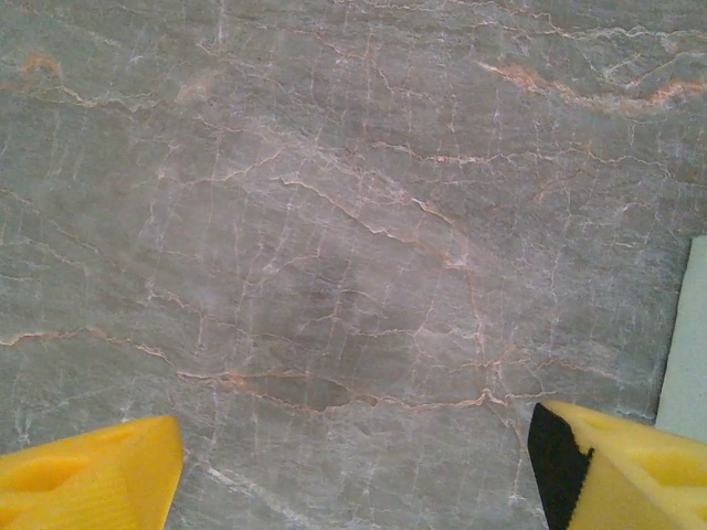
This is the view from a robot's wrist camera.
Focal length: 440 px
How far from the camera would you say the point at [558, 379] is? ~21.8 cm.
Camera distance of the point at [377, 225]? ~21.6 cm.
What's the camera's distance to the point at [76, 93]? ~21.1 cm.
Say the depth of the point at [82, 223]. ~21.0 cm.
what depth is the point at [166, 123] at ~21.3 cm.
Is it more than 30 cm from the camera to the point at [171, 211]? No.
